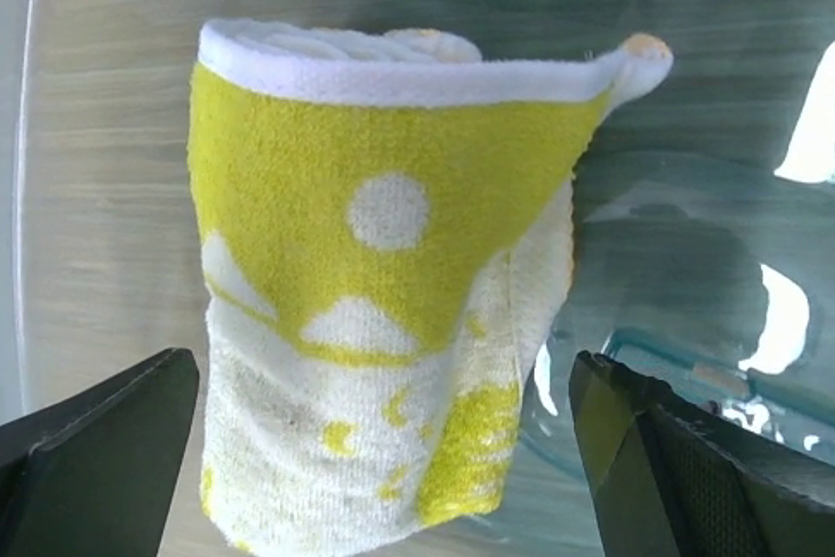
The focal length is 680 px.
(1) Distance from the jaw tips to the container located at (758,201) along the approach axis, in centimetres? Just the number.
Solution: 3.2
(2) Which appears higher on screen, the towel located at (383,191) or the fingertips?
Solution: the towel located at (383,191)
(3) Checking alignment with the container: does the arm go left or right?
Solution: right
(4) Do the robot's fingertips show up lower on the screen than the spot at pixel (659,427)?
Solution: no
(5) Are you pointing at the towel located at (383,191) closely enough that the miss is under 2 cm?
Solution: no
